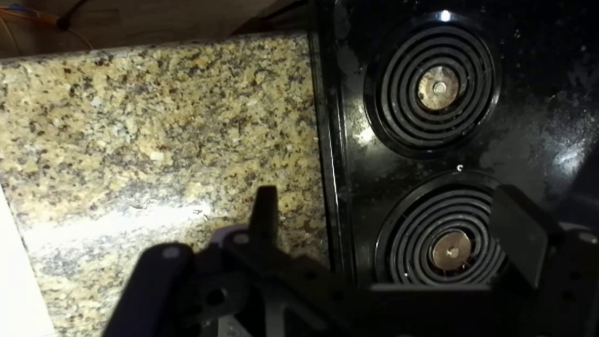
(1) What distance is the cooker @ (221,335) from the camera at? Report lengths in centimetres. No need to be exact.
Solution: About 46 centimetres
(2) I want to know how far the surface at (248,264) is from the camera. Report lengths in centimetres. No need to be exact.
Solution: About 10 centimetres
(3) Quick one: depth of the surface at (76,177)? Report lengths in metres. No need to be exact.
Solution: About 0.53 metres
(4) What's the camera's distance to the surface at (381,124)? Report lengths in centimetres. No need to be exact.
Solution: About 47 centimetres
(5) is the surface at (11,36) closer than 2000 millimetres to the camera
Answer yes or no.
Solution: Yes
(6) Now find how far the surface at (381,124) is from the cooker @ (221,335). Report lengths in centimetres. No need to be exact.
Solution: About 31 centimetres
